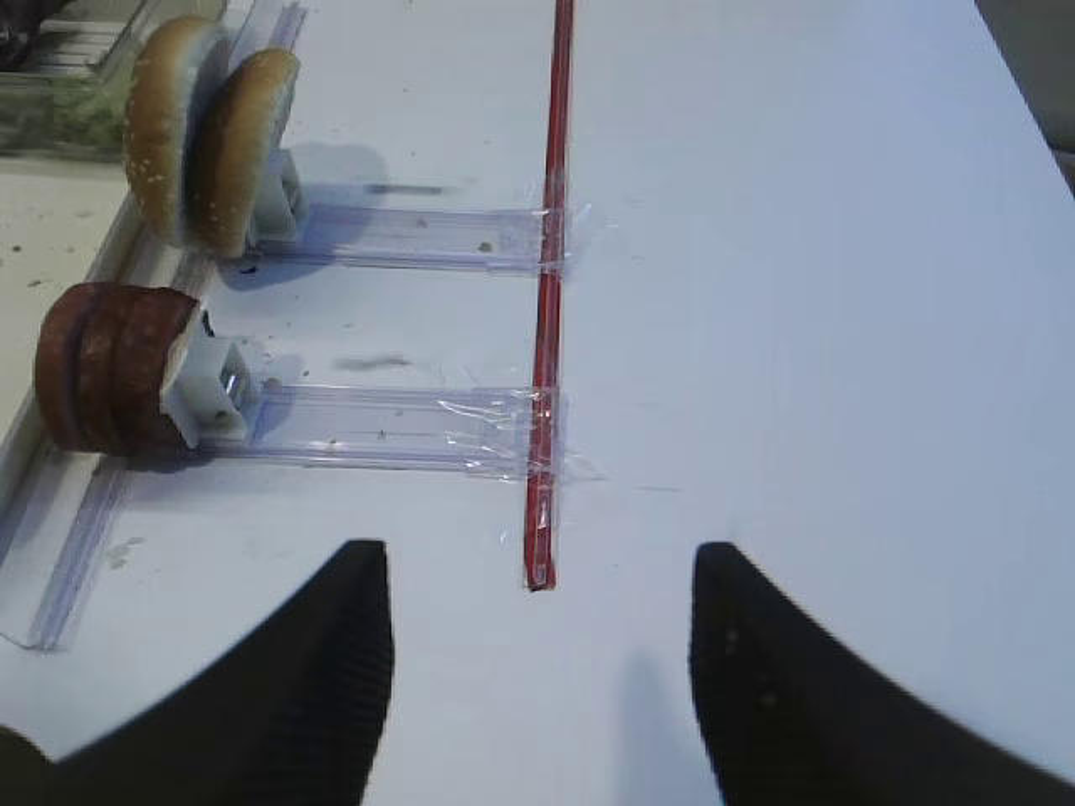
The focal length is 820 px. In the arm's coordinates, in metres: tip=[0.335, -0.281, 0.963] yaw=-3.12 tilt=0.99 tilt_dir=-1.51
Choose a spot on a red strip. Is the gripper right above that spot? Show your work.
Red strip: at (540, 529)
Spot straight below the gripper: (569, 794)
Offset right in the image ≈ -0.009 m
Offset up in the image ≈ 0.090 m
Image right, in the arm's axes = (cos(yaw), sin(yaw)) = (cos(-3.12), sin(-3.12)) = (-1.000, -0.022)
Image up, in the arm's axes = (-sin(yaw), cos(yaw)) = (0.022, -1.000)
Move = offset right × image right + offset up × image up = -0.009 × (-1.000, -0.022) + 0.090 × (0.022, -1.000) = (0.011, -0.090) m
Goal = tip + move = (0.335, -0.281) + (0.011, -0.090) = (0.346, -0.371) m
Distance to move = √(0.011² + (-0.090)²) = 0.091 m
Lined up (within 0.02 m)? 0.091 ≥ 0.02, so no
